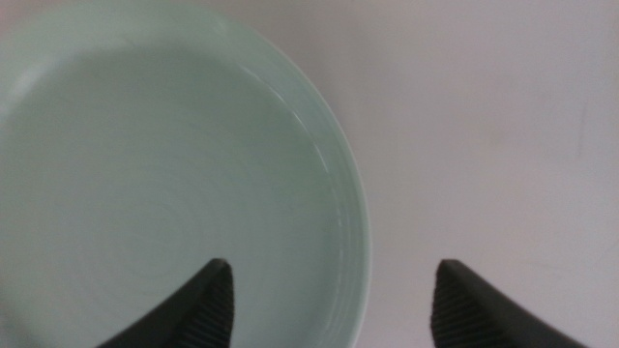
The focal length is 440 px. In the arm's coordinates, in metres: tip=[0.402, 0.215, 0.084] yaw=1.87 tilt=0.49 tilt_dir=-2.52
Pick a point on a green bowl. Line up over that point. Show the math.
Green bowl: at (177, 165)
Where the gripper would land: (348, 270)
Offset right in the image ≈ -0.070 m
Offset up in the image ≈ 0.044 m
Image right, in the arm's axes = (cos(yaw), sin(yaw)) = (cos(1.87), sin(1.87)) = (-0.295, 0.956)
Image up, in the arm's axes = (-sin(yaw), cos(yaw)) = (-0.956, -0.295)
Move = offset right × image right + offset up × image up = -0.070 × (-0.295, 0.956) + 0.044 × (-0.956, -0.295) = (-0.021, -0.080) m
New position = tip + move = (0.402, 0.215) + (-0.021, -0.080) = (0.381, 0.135) m
Distance to move = √((-0.021)² + (-0.080)²) = 0.083 m
Lined up to begin with (within 0.02 m)? 0.083 ≥ 0.02, so no
